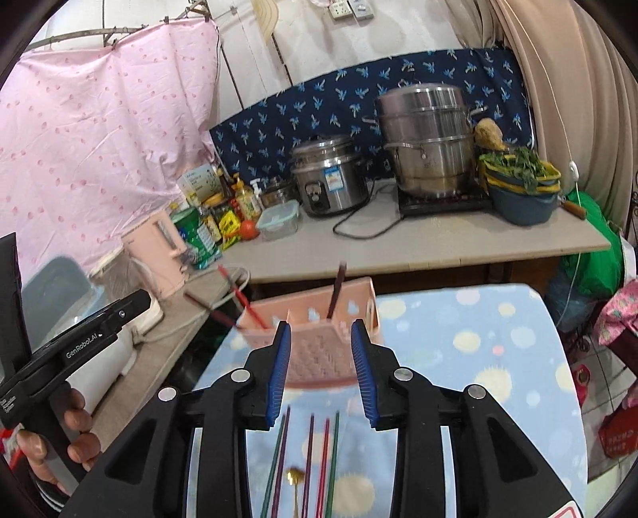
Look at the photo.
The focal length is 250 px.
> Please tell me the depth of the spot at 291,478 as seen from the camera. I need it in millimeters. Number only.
237
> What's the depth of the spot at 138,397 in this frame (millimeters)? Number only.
344
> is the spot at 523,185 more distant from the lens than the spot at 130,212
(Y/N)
N.
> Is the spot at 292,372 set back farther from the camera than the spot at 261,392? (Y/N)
Y.
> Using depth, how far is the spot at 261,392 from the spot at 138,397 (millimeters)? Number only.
490
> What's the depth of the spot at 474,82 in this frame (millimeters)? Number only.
615
